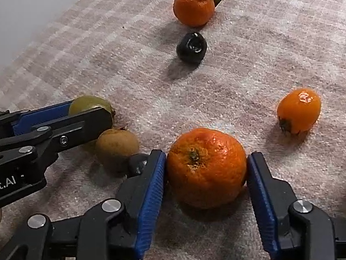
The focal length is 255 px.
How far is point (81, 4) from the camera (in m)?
0.318
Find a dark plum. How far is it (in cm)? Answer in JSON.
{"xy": [192, 46], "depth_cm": 18.9}
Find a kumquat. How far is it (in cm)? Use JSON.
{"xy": [299, 111], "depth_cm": 13.2}
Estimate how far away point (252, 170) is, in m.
0.106
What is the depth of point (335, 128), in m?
0.141
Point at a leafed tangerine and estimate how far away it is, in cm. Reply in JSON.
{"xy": [194, 5], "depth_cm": 21.2}
